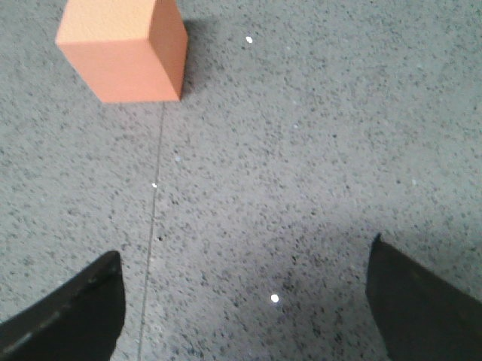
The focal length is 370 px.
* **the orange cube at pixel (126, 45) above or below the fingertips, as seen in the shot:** above
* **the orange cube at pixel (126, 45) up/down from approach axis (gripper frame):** up 6.3 centimetres
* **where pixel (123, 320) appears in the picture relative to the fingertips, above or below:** below
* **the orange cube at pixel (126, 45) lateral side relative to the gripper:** left
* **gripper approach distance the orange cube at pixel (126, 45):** 13.9 centimetres
